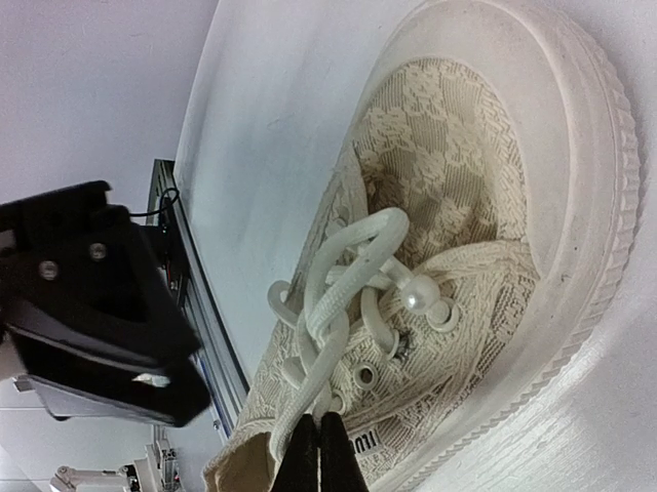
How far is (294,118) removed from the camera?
0.239m

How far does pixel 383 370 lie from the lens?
9.3cm

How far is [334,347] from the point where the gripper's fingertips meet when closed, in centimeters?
2.3

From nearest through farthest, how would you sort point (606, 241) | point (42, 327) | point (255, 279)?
point (606, 241), point (42, 327), point (255, 279)

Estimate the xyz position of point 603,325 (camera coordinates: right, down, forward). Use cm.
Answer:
(8.8, 2.4, 8.4)

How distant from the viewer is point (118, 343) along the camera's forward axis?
3.33 inches

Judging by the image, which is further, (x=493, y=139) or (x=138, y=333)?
(x=138, y=333)

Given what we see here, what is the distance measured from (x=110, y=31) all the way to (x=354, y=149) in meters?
0.544

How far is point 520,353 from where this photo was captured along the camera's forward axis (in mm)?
73

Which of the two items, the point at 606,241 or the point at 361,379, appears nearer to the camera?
the point at 606,241

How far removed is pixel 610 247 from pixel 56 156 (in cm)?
70.5

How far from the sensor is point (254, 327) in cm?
29.1

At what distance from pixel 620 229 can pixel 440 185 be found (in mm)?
53

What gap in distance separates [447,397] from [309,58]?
0.226 metres

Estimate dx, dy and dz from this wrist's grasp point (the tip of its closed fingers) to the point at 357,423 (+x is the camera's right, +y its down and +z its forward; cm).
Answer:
(0.9, 0.1, 0.1)

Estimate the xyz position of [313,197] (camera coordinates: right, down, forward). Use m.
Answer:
(-0.005, -0.030, 0.216)

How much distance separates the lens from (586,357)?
0.087m

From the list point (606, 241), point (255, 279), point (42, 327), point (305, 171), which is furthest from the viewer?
point (255, 279)

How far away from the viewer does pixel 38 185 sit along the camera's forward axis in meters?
0.504

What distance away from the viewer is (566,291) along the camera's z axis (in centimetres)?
6.5

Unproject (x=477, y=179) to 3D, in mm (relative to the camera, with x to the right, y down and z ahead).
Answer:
(42, -18, 88)

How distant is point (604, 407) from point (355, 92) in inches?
7.34

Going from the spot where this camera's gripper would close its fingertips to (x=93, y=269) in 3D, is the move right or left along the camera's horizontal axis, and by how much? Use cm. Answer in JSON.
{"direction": "left", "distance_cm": 8.7}

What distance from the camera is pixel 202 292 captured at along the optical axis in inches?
15.55

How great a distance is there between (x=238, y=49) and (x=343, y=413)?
1.252ft

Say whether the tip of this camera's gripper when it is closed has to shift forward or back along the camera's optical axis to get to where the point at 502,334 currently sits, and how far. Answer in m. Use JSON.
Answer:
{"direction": "back", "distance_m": 0.021}
